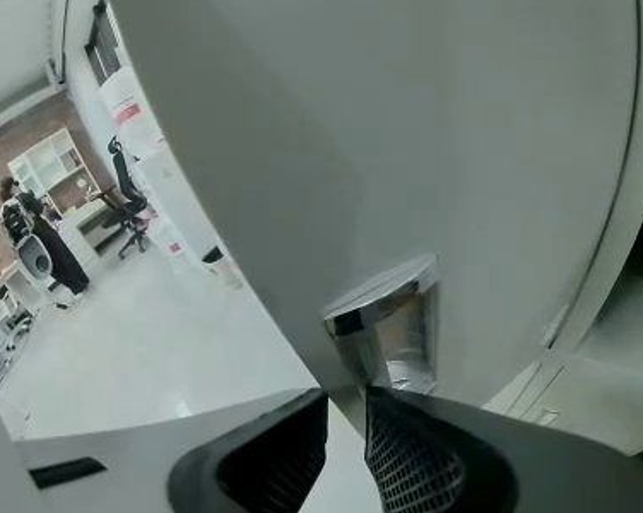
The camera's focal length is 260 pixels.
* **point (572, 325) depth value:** 8.5in
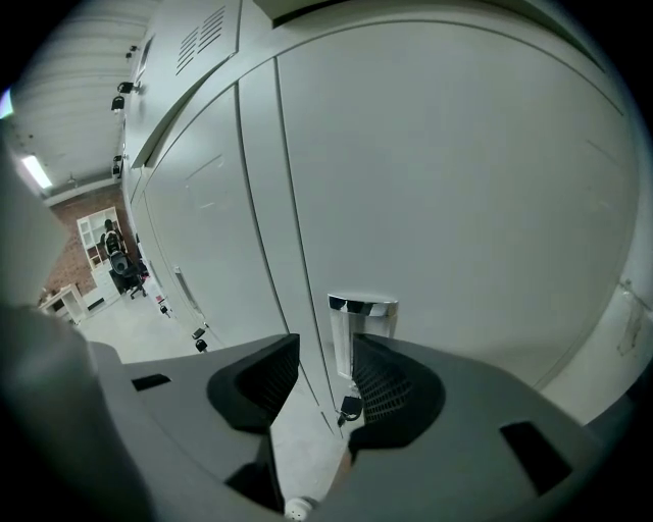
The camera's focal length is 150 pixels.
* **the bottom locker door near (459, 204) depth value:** 1.9in
